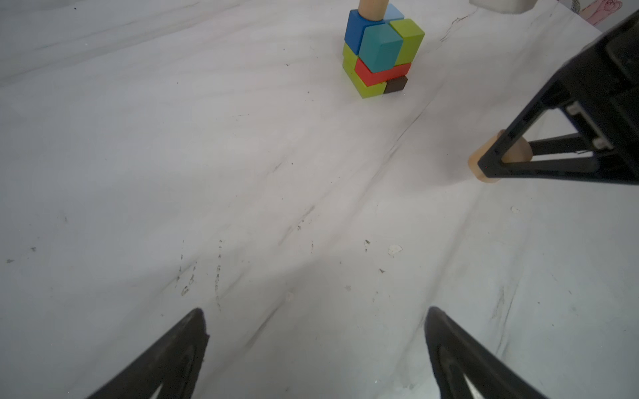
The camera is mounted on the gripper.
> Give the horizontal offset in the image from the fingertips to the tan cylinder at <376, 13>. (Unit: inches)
I'd say 2.6 inches to the right.
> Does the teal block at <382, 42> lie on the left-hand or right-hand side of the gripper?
The answer is right.
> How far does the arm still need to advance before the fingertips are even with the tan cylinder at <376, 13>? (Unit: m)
0.226 metres ahead.
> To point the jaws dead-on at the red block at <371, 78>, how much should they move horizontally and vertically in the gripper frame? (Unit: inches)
Aligning the claw with the red block at <371, 78> in the gripper frame takes 2.6 inches to the right and 3.3 inches up.
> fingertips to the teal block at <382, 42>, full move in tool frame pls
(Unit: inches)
You'd move 2.8 inches to the right, 4.5 inches up and 8.0 inches forward.
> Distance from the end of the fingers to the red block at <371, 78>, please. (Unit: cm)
It measures 24.4 centimetres.
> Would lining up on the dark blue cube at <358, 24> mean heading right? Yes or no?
yes
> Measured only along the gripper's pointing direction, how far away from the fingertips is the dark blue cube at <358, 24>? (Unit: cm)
About 23.2 centimetres along the axis.
